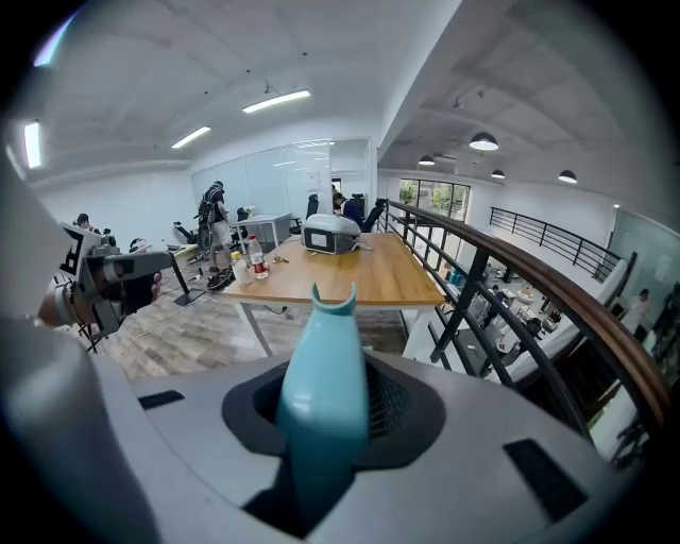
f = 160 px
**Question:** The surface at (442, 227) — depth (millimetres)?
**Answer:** about 961 mm

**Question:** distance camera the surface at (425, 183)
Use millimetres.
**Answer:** about 5691 mm

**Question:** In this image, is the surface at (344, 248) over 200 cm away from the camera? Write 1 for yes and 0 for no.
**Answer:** 0

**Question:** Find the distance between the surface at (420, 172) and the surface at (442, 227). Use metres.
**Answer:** about 6.149 m

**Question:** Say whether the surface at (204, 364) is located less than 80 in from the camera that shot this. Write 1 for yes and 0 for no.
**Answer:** 1

